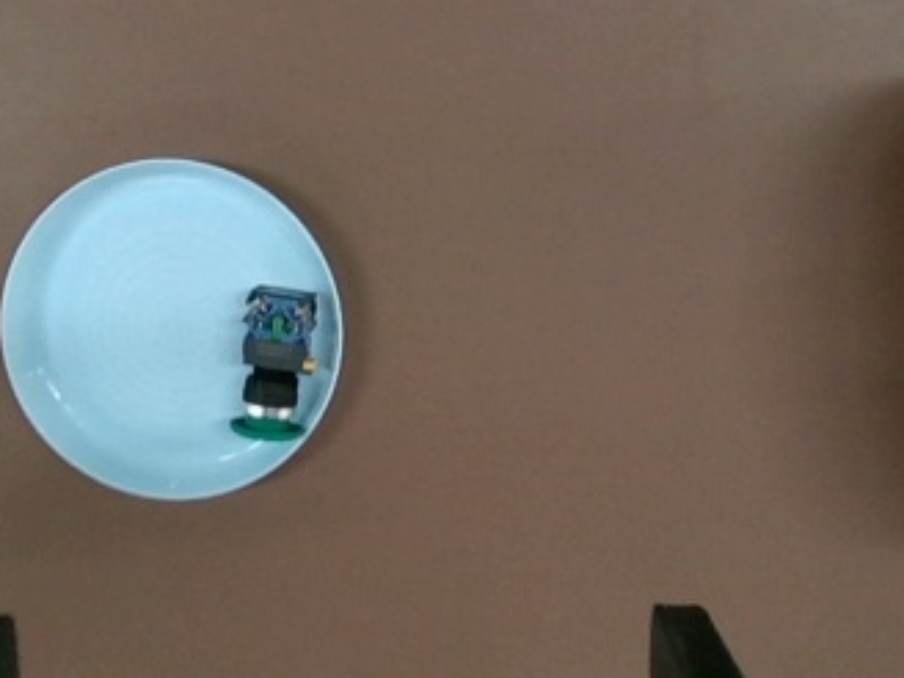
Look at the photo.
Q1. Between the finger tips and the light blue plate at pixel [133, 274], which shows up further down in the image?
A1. the finger tips

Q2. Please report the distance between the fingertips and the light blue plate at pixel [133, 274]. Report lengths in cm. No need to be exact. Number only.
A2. 44

